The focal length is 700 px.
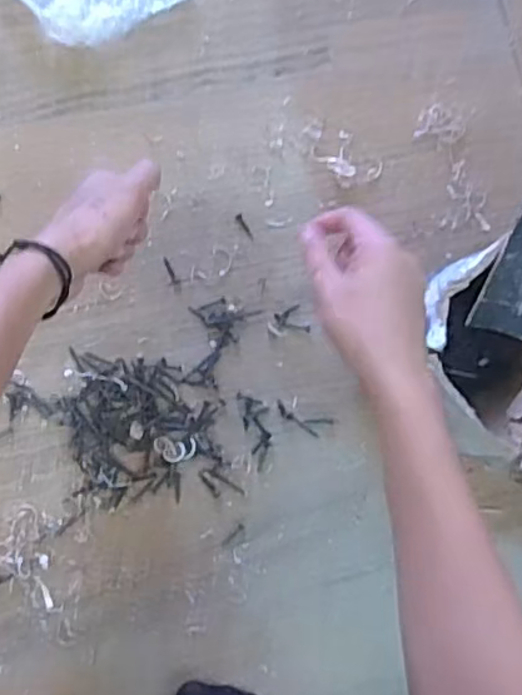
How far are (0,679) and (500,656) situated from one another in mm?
344

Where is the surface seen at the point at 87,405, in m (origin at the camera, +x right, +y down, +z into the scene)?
(-0.134, 0.043, 0.528)

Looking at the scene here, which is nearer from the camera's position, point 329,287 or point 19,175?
point 329,287

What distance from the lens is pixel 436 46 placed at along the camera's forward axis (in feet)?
2.05

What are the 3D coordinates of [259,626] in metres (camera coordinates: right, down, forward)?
(-0.004, 0.211, 0.556)

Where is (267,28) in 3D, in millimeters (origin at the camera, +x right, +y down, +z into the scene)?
(4, -270, 583)

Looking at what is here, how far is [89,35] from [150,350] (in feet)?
0.84

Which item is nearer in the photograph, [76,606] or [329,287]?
[329,287]

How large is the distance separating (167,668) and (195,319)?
10.26 inches

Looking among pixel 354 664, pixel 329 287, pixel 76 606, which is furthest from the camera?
pixel 354 664

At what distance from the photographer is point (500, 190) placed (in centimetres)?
62.9

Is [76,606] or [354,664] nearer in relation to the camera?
[76,606]

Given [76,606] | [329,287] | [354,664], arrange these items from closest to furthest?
[329,287]
[76,606]
[354,664]

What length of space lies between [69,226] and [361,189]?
0.28m

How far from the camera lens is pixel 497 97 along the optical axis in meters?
0.63

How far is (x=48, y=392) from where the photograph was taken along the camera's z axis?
1.711 feet

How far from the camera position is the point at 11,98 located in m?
0.52

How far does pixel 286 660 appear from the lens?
0.56 metres

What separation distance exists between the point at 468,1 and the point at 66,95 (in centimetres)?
36.5

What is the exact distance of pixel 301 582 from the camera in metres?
0.57

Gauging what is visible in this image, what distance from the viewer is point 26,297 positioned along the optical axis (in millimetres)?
354

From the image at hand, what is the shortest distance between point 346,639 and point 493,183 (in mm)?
393

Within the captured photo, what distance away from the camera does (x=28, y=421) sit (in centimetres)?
51.7
